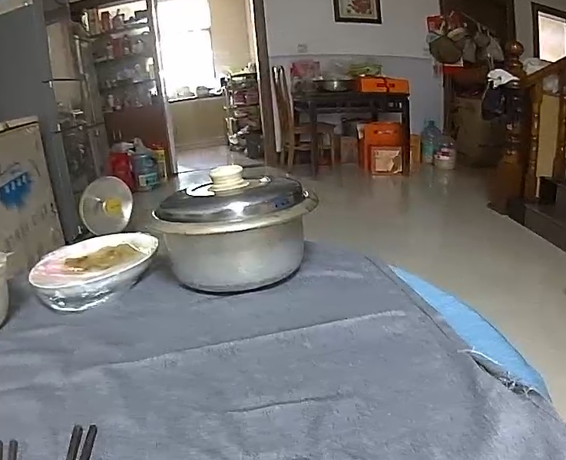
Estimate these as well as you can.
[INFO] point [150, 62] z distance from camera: 4.5 m
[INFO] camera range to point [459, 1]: 4.6 m
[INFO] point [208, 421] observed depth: 0.4 m
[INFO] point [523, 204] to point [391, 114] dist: 1.8 m
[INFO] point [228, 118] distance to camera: 5.1 m
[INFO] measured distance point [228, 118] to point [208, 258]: 4.8 m
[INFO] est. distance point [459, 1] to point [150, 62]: 3.3 m
